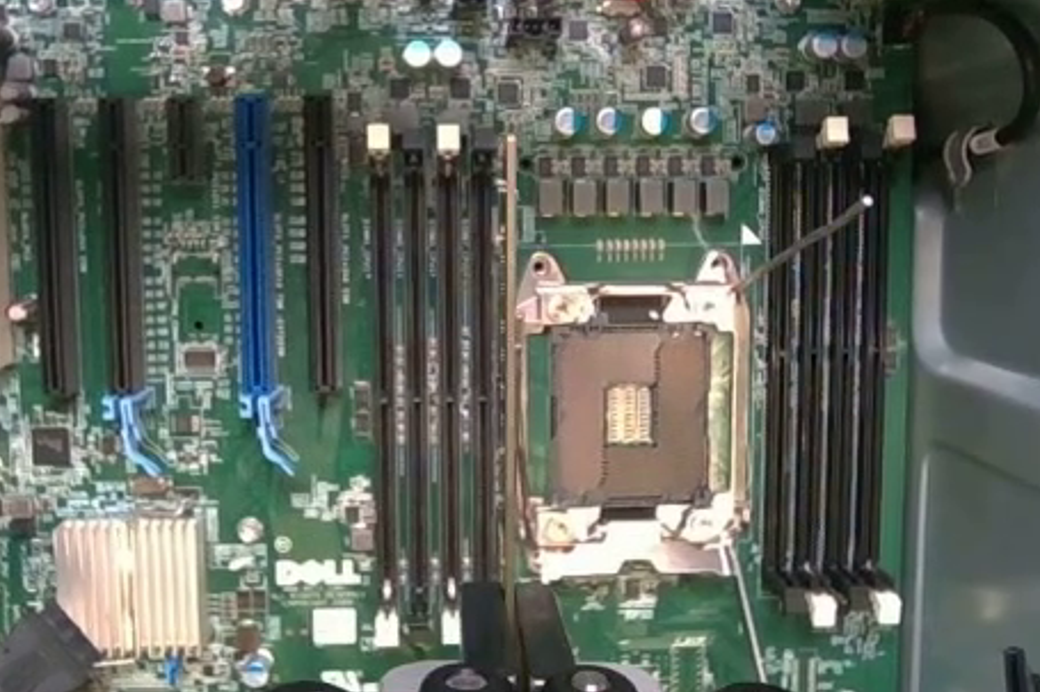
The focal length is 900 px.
Operator: So how far away from us is the board in this picture? Reply in plain English.
Robot: Looks like 27.5 cm.
Operator: So how far away from us is the finned silver heatsink at x=131, y=572 in this picture? Reply in plain English.
Robot: Looks like 27.9 cm.
Operator: Does the finned silver heatsink at x=131, y=572 measure less than 2 cm from side to side?
Robot: no
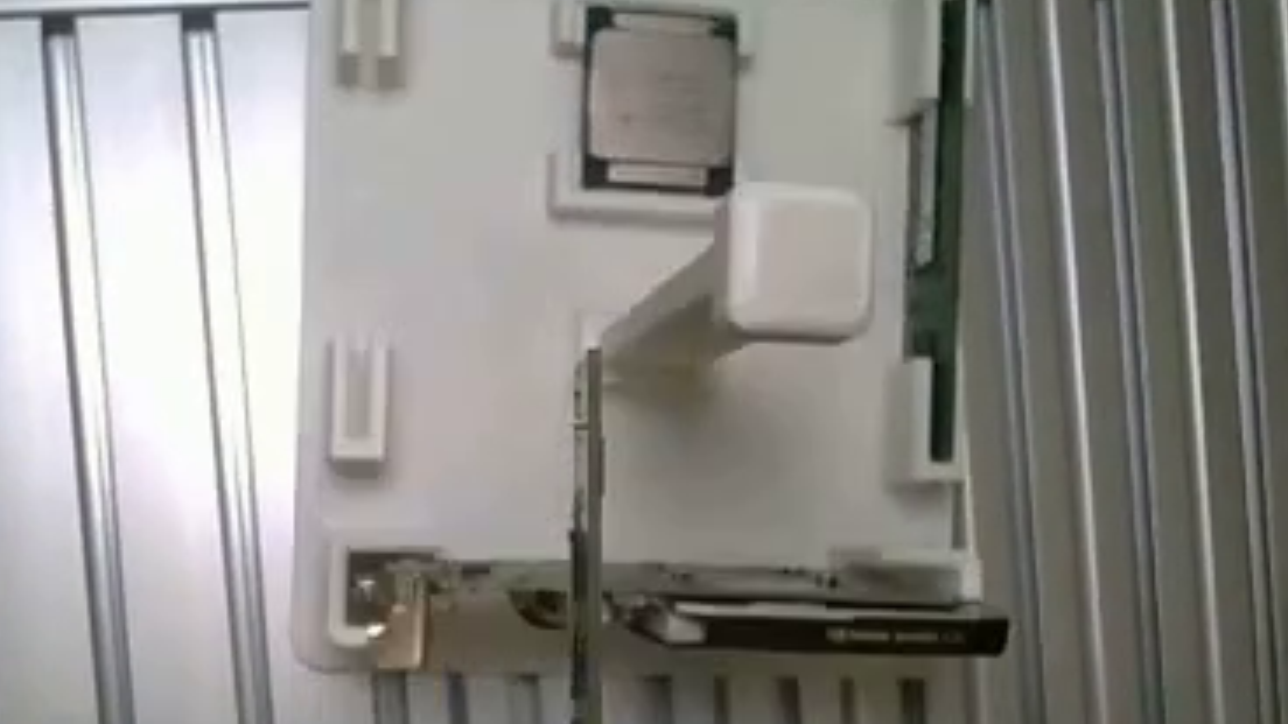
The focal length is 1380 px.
Operator: So how far away from us is the processor chip in this picture? Reply in plain English.
Robot: Looks like 39.2 cm.
Operator: Does the processor chip measure less than 3 cm from side to side?
Robot: no
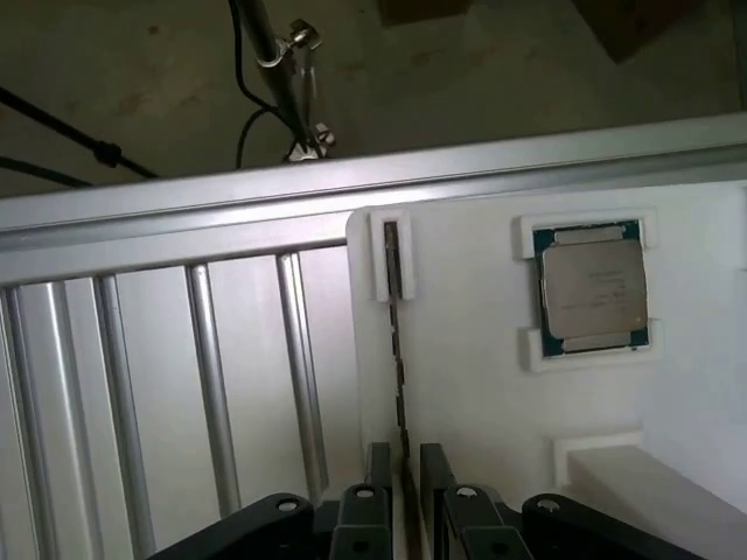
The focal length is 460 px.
Operator: So how far away from us is the square processor chip in this picture? Reply in plain English.
Robot: Looks like 18.5 cm.
Operator: Does the square processor chip measure less than 9 cm from side to side?
Robot: yes
